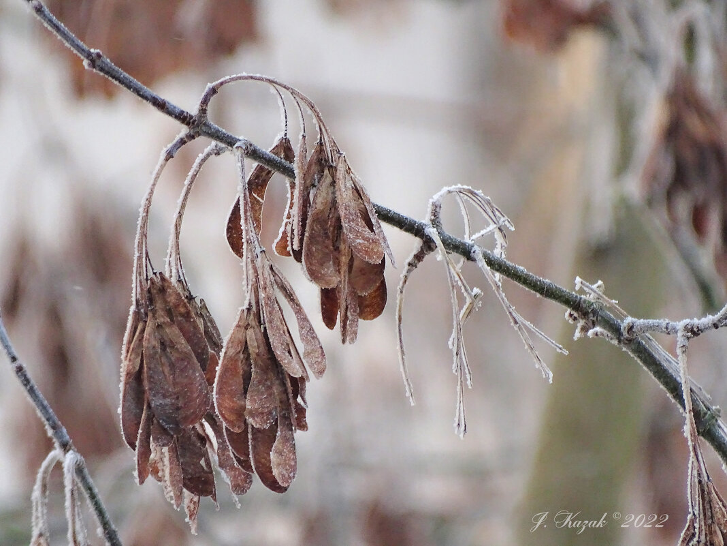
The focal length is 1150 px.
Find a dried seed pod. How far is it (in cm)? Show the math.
Pixel: (133, 384)
Endpoints: (130, 447), (136, 311)
Span in the image = sqrt((136 - 130)**2 + (447 - 311)**2) = 136 px
Physical span ~ 3.6 cm
Distance from the camera = focal length * physical span / span in the image = 1150 * 3.6 / 136 = 30.4 cm
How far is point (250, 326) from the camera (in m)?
0.298
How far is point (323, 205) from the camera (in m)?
0.307
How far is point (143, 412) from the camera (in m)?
0.306
